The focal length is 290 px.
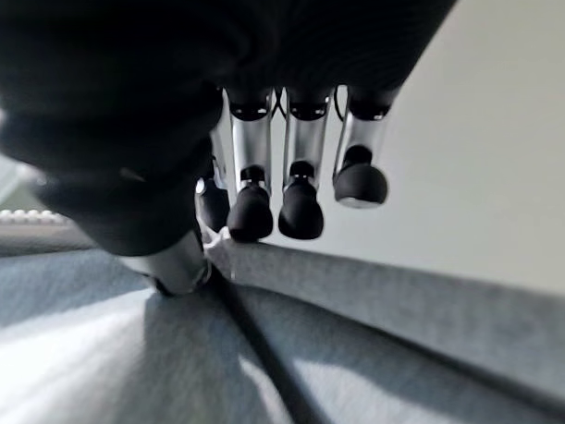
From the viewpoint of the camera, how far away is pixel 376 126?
0.413 ft

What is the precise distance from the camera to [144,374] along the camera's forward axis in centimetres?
8.1

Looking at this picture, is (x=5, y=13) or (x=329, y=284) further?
(x=329, y=284)

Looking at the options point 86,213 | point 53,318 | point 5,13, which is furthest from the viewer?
point 53,318

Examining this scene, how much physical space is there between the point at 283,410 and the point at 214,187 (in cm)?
9.4

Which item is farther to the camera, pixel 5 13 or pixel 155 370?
pixel 155 370

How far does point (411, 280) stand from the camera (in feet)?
0.284

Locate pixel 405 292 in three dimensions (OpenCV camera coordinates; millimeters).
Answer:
(36, 24, 86)

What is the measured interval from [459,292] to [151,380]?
0.089m

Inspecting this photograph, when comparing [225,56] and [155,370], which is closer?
[225,56]

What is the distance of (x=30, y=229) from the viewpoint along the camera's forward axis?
0.128m

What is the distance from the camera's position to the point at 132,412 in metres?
0.073

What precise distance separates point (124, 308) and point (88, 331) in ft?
0.040

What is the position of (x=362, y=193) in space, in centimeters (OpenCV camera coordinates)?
(3.3, -0.8, 12.3)

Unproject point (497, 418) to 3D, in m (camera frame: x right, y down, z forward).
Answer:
(0.053, 0.051, 0.072)

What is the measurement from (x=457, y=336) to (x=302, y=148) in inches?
3.59

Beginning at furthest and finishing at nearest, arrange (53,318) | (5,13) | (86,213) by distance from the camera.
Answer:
(53,318), (86,213), (5,13)

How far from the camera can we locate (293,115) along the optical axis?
129 millimetres

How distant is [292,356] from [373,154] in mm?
92

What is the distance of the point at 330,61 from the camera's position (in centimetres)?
7.4

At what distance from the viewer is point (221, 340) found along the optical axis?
0.096 metres

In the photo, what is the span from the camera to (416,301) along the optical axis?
0.085 m

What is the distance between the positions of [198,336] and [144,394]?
22mm
